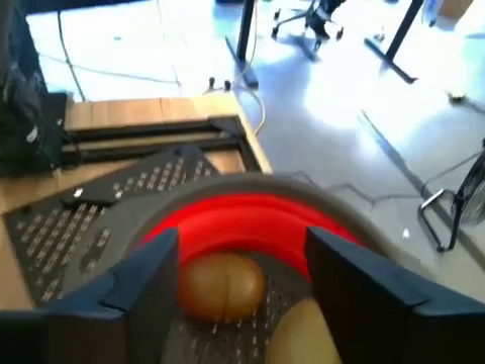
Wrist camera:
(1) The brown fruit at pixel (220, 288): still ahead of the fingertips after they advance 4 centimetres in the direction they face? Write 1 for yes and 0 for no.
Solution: 1
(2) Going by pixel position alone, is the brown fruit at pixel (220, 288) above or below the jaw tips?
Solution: below
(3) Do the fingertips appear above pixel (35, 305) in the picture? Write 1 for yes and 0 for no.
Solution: 1
